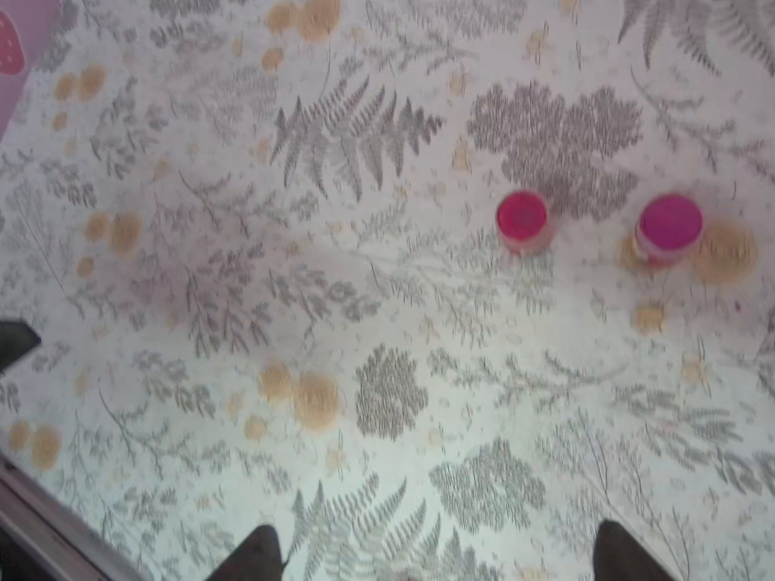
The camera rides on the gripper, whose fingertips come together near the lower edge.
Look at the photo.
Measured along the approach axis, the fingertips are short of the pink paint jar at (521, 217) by 7.6 inches.
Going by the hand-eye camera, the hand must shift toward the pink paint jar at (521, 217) up.
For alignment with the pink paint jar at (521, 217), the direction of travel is right.
